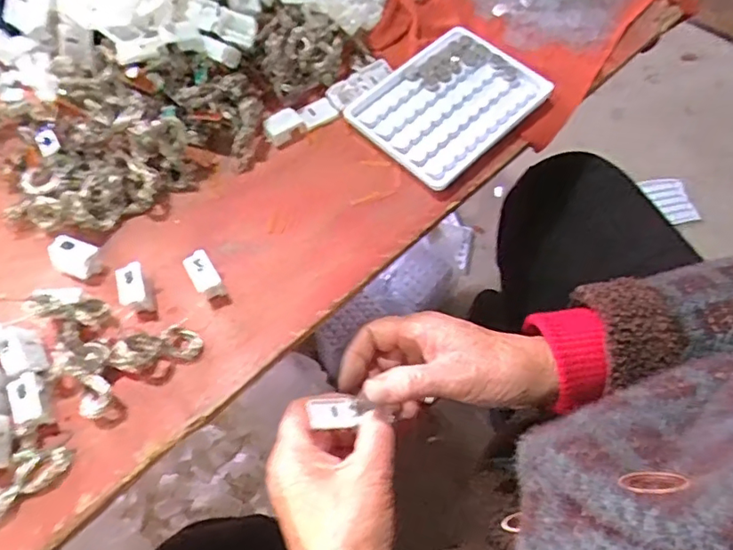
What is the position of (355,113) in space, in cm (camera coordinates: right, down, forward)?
(-0.8, -11.8, 41.8)

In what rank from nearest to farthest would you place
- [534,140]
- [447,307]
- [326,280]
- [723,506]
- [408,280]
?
[723,506]
[326,280]
[534,140]
[408,280]
[447,307]

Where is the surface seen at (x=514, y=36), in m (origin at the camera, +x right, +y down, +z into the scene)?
(0.124, -0.199, 0.478)

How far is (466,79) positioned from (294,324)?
23.2 centimetres

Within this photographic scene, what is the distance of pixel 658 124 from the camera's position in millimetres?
1127

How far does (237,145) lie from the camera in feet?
1.300

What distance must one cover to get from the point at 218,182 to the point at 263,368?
14.2 cm

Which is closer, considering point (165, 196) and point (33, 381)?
point (33, 381)

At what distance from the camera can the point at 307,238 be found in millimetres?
383

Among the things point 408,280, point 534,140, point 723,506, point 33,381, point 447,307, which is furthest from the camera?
point 447,307

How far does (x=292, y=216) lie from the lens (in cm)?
38.9

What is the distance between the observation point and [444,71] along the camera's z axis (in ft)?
1.427

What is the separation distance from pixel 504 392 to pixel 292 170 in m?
0.208

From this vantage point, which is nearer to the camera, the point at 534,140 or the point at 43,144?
the point at 43,144

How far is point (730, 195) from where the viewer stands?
111.0cm

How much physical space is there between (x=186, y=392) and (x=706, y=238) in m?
0.980

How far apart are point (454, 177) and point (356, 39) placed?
5.73 inches

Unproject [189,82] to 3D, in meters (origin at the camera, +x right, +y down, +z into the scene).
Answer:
(-0.123, -0.135, 0.400)

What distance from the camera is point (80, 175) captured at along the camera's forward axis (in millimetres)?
383

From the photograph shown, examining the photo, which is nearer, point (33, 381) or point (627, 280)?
point (33, 381)

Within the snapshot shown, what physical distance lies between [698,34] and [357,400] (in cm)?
119.4

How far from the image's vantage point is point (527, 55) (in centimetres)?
45.3

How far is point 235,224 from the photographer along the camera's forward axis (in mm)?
383
